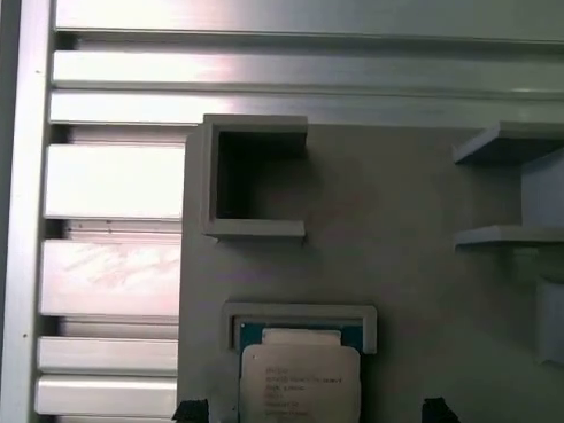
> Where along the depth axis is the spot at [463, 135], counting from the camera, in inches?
7.3 inches
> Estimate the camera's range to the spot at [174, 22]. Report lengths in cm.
19.6 centimetres
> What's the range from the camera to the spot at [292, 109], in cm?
19.3 centimetres
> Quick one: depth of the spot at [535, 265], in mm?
178 millimetres
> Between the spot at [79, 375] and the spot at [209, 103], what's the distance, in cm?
12.5 centimetres
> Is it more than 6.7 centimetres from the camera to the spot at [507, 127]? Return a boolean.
true
